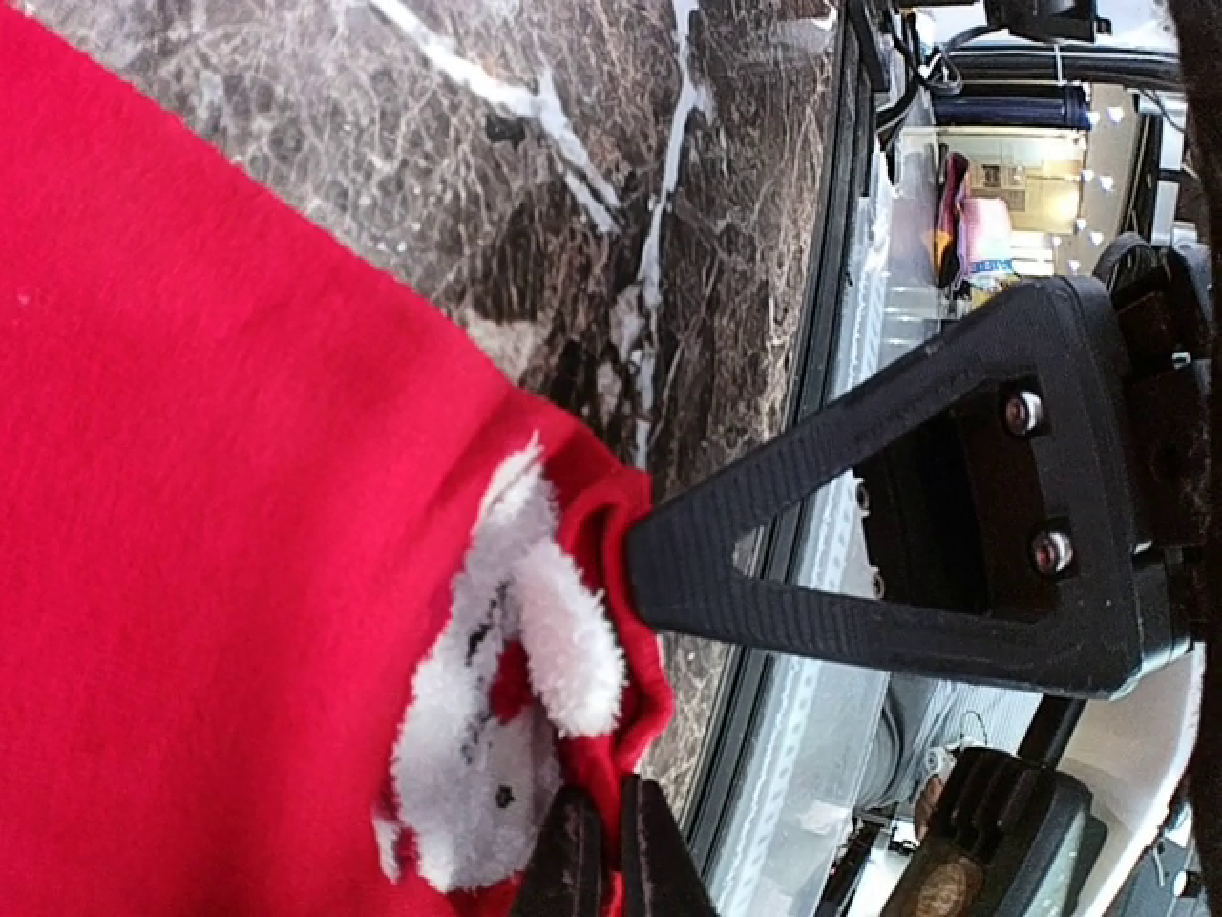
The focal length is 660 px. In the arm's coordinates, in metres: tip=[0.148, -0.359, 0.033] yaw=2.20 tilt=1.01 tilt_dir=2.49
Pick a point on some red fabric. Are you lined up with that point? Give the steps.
Red fabric: pixel (252, 438)
Going straight down, the gripper lands at: (540, 775)
Offset right in the image ≈ -0.039 m
Offset up in the image ≈ 0.060 m
Image right, in the arm's axes = (cos(yaw), sin(yaw)) = (cos(2.20), sin(2.20)) = (-0.589, 0.808)
Image up, in the arm's axes = (-sin(yaw), cos(yaw)) = (-0.808, -0.589)
Move = offset right × image right + offset up × image up = -0.039 × (-0.589, 0.808) + 0.060 × (-0.808, -0.589) = (-0.026, -0.067) m
New position = tip + move = (0.148, -0.359) + (-0.026, -0.067) = (0.122, -0.426) m
Length of the move = √((-0.026)² + (-0.067)²) = 0.072 m
Lined up (within 0.02 m)? 0.072 ≥ 0.02, so no
